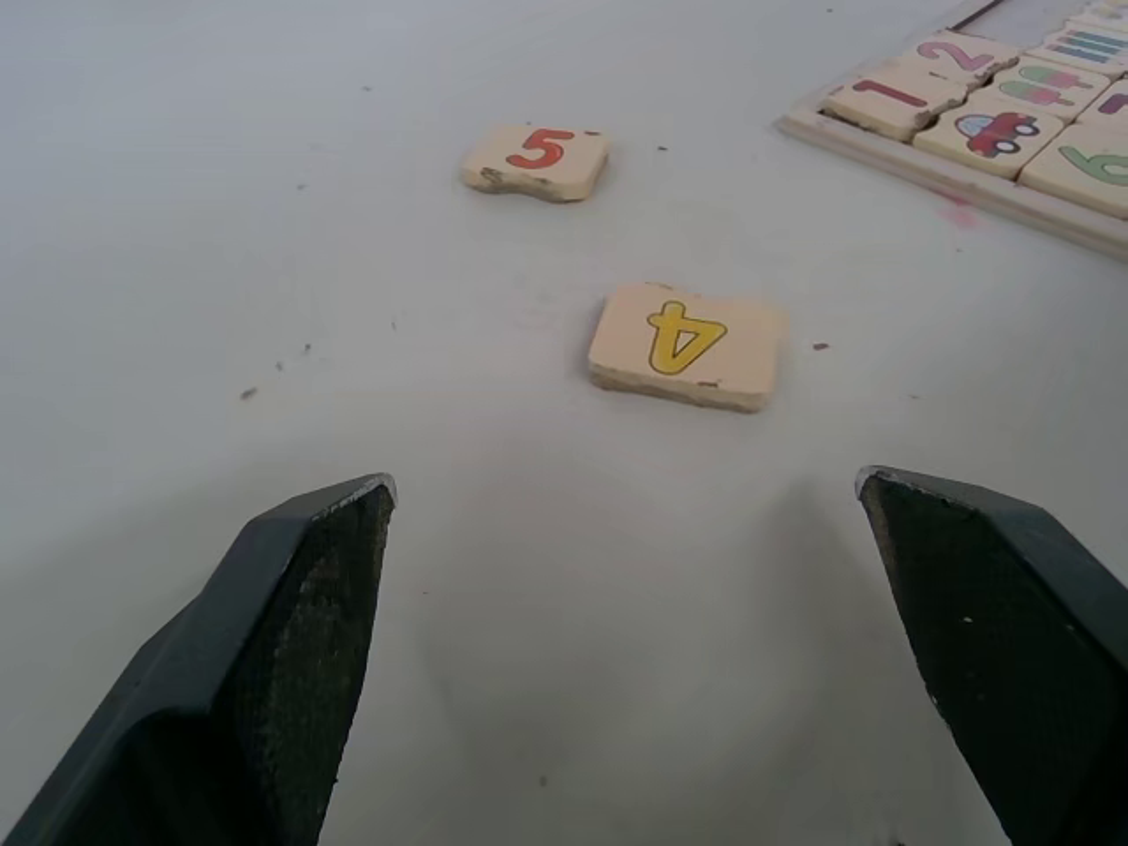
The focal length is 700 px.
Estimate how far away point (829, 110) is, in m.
0.200
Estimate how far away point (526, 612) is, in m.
0.105
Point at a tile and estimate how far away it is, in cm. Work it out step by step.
Position in the image: (672, 344)
Edge pixels: (596, 330), (775, 361)
Apparent size = √((775 − 596)² + (361 − 330)²) = 182 px
Actual size ≈ 3.5 cm
Depth = focal length × actual size ÷ apparent size = 700 × 3.5 ÷ 182 = 13.5 cm
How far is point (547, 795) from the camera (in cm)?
8.8
